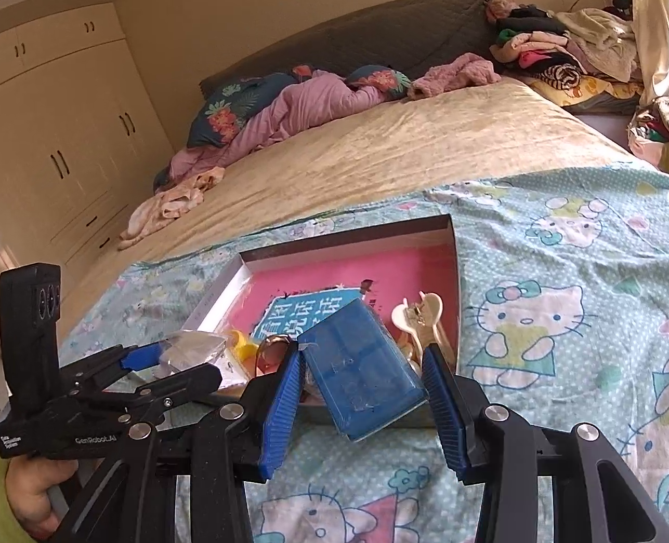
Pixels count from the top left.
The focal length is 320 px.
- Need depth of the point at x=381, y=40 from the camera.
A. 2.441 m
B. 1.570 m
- B
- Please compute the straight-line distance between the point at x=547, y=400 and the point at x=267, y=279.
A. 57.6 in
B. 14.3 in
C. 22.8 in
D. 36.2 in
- B
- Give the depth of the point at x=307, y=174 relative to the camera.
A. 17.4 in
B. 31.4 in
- B
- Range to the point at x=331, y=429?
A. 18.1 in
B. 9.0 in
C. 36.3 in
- B
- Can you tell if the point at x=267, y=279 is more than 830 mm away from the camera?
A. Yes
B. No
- B
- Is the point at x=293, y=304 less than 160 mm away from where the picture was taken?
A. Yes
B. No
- B
